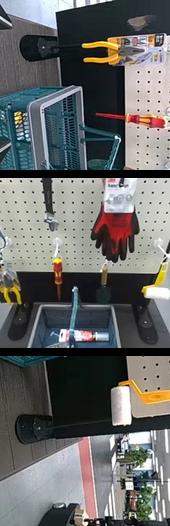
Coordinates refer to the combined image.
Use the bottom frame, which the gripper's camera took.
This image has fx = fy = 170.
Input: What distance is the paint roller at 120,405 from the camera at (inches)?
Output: Approximately 13 in.
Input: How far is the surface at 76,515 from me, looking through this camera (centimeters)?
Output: Approximately 192 cm.
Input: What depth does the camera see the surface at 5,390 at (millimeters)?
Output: Approximately 333 mm.
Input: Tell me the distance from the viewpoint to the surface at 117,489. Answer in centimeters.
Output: Approximately 688 cm.
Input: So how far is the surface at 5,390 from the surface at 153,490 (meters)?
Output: Approximately 7.40 m.
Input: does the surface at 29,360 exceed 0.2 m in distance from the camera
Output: Yes.
